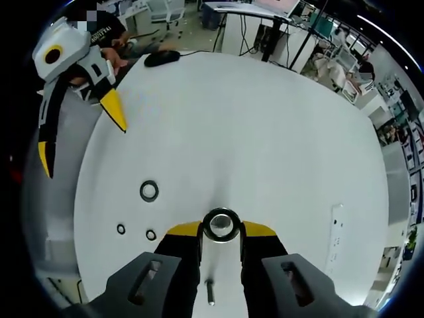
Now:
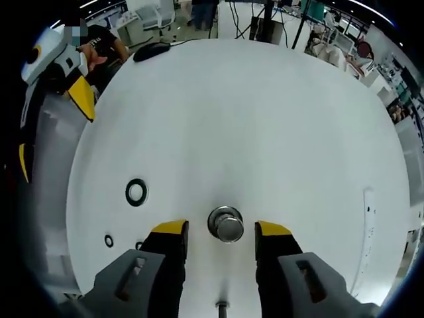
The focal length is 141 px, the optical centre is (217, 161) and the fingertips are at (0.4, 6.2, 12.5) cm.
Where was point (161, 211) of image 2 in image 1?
[170, 208]
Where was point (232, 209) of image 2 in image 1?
[226, 210]
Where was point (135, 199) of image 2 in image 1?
[148, 196]
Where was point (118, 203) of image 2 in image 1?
[132, 199]
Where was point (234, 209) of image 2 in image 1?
[228, 211]
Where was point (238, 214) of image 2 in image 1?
[231, 214]
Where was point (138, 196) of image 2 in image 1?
[151, 194]
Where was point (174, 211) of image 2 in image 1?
[181, 209]
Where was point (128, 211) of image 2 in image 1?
[141, 205]
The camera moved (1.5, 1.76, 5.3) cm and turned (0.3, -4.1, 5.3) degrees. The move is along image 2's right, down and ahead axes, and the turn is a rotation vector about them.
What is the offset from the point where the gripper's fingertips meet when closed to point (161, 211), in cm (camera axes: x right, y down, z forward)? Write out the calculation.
Match in image 1: (170, 208)
Lens distortion: too large to triangulate
Estimated depth: about 14.5 cm
Right of the camera: about -6.4 cm
Down from the camera: about 5.7 cm
Offset = (right, down, depth) - fingertips = (-6.4, 5.7, 14.5) - (0.4, 6.2, 12.5) = (-6.8, -0.5, 2.0) cm
Between the fingers? no
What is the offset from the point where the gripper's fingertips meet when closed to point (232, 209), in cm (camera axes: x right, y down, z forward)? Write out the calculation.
Match in image 1: (226, 210)
Lens distortion: small
With the camera's turn undone = (226, 210) rotated by (-0.3, 4.1, -5.3) degrees = (241, 210)
Disparity in x = 241 - 232 = 9 px, too small to triangulate
Estimated depth: about 13.2 cm
Right of the camera: about 1.5 cm
Down from the camera: about 4.7 cm
Offset = (right, down, depth) - fingertips = (1.5, 4.7, 13.2) - (0.4, 6.2, 12.5) = (1.1, -1.5, 0.7) cm
Between the fingers? maybe
